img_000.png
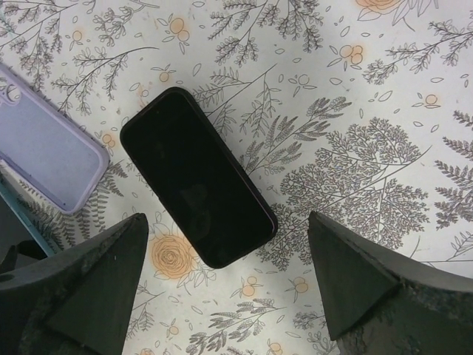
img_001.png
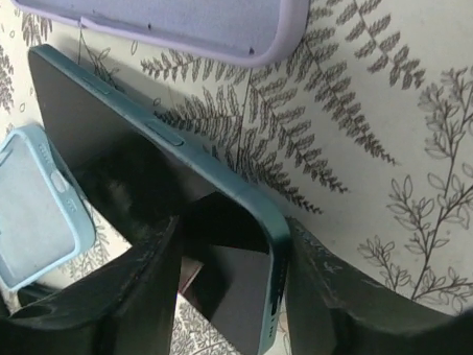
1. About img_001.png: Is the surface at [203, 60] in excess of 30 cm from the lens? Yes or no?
no
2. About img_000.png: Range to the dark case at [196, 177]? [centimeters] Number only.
27.0
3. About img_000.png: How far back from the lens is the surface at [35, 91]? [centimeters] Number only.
29.5
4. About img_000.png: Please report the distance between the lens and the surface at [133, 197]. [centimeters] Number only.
29.5
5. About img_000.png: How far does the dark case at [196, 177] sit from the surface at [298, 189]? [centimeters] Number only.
8.6
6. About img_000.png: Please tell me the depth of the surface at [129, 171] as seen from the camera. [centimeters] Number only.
29.2
